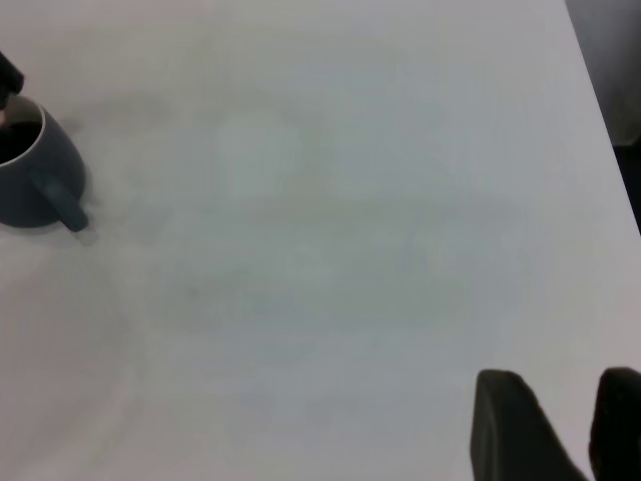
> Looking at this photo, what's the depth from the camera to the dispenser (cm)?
I don't see the dispenser anywhere in the frame.
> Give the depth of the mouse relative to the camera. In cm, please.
I don't see any mouse in this image.
